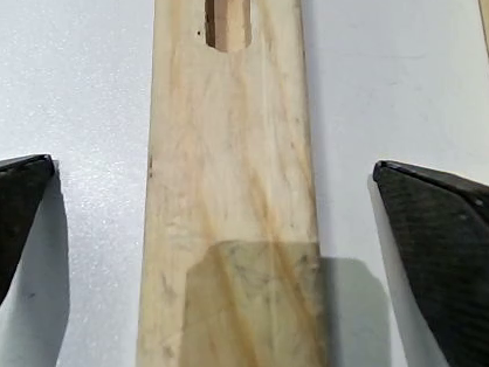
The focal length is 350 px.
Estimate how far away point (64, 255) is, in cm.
9.4
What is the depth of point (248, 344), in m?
0.067
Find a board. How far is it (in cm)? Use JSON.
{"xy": [231, 303], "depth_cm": 6.9}
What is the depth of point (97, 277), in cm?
9.3
